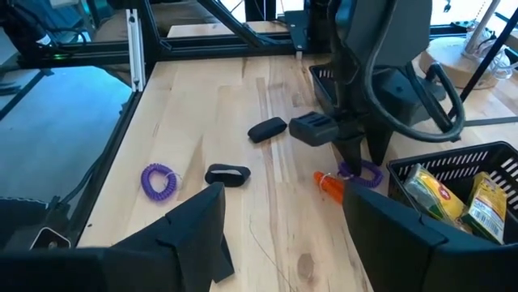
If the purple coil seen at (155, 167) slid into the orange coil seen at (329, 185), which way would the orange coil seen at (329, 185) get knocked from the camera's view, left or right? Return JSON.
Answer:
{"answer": "right"}
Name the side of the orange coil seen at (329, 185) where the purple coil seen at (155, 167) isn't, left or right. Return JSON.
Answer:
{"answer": "right"}
